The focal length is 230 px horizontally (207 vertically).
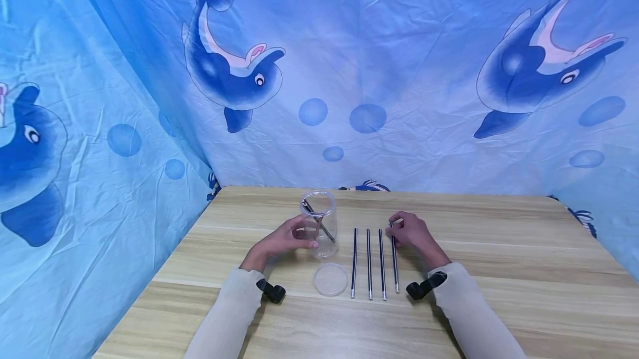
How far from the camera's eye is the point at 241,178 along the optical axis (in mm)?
771

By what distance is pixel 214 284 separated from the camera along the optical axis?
20.21 inches

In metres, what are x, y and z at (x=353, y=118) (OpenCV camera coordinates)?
(0.070, -0.167, 0.568)

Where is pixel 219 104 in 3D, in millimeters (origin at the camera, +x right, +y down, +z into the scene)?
(-264, -207, 579)

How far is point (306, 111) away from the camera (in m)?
0.564

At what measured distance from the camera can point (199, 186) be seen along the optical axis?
0.685m

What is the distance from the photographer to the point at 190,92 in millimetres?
568

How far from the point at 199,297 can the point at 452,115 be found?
70.6 cm

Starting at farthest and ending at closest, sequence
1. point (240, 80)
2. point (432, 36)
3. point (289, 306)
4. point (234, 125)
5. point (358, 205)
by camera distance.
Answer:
point (358, 205) → point (234, 125) → point (240, 80) → point (289, 306) → point (432, 36)

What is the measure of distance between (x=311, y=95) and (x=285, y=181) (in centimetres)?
32.9

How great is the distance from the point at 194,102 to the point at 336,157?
393mm

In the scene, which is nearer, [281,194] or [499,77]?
[499,77]

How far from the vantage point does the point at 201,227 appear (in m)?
0.641

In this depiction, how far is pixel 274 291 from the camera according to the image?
0.453 m

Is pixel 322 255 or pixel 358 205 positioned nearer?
pixel 322 255

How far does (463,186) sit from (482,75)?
1.106 feet

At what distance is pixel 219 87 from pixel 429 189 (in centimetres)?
63.9

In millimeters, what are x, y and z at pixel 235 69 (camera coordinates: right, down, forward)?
(-198, -270, 511)

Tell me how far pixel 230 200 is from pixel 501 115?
75.7cm

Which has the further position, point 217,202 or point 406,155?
point 217,202

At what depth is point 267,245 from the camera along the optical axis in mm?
468

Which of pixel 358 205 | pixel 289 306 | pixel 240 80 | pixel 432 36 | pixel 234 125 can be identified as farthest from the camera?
pixel 358 205

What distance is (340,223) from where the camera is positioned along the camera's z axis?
0.623 meters
